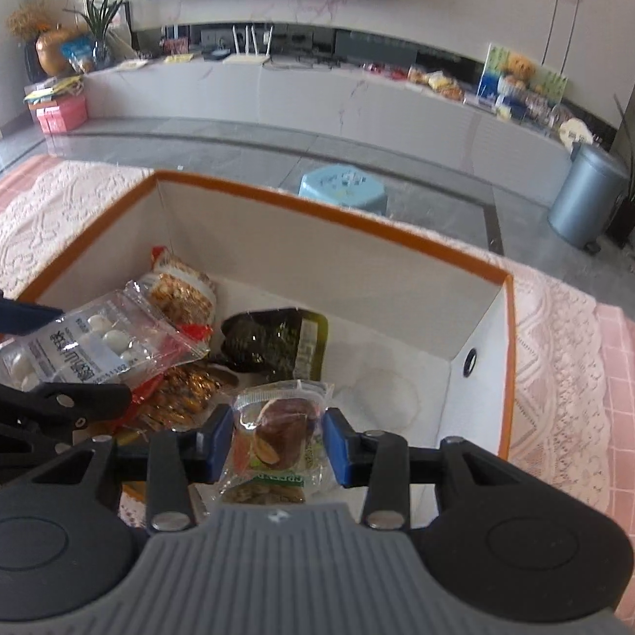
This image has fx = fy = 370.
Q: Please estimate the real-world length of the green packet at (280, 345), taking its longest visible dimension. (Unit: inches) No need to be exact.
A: 3 inches.
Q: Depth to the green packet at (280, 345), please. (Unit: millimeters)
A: 286 millimeters.
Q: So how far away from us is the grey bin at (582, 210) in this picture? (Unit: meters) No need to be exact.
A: 0.99 meters.
